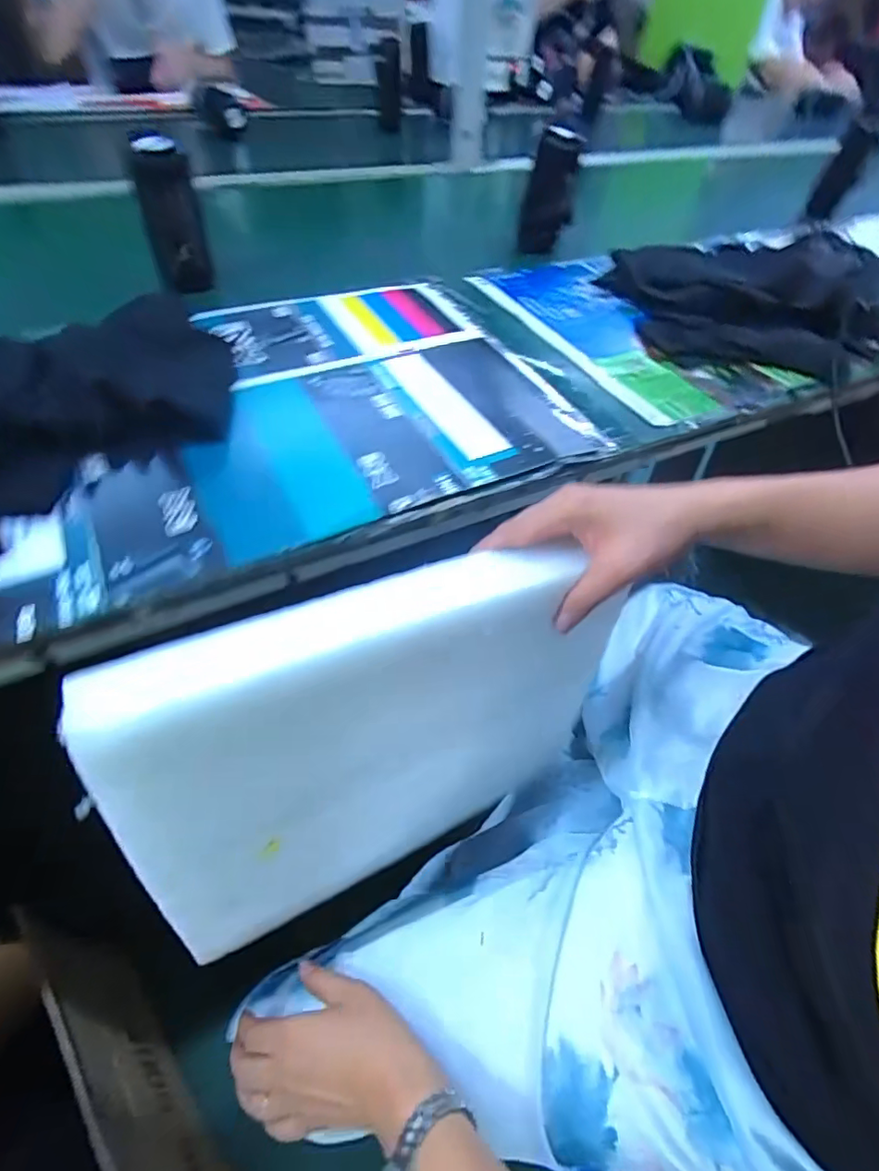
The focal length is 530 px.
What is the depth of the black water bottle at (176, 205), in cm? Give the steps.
Edge pixels: (151, 134), (191, 294)
True span: about 18.0 cm
Apparent span = sqrt((191 - 151)^2 + (294 - 134)^2) = 165 px
Depth = focal length * true span / apparent span = 530 * 18.0 / 165 = 57.8 cm
